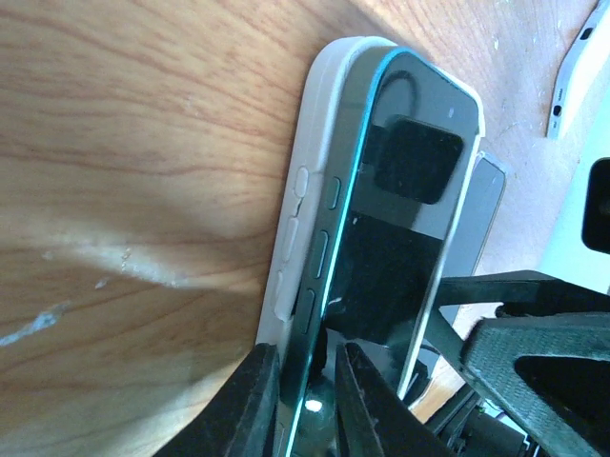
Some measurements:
Q1. Is the surface at <213, 87> more distant from the camera than 5 in?
A1. no

Q2. Given the surface at <355, 15> and the surface at <534, 230>, return the one closer to the camera.
A2. the surface at <355, 15>

Q3. camera to the surface at <434, 392> longer than camera to the surface at <156, 227>?
A3. yes

Q4. Give me the range from the camera to the surface at <382, 175>. Use inches.
A4. 3.5 in

Q5. Range to the surface at <540, 42> (inches)?
A5. 9.0 in

Q6. Based on this photo, what's the distance between the surface at <213, 87> and the surface at <540, 42> (inches)?
A6. 9.8 in

